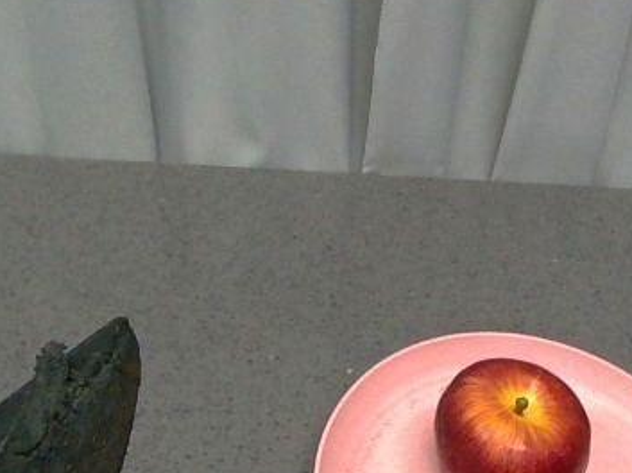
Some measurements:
How far the fingers are from the apple at 511,423? Use a full sentence.
=> The distance separating the apple at 511,423 from the fingertips is 27.6 centimeters.
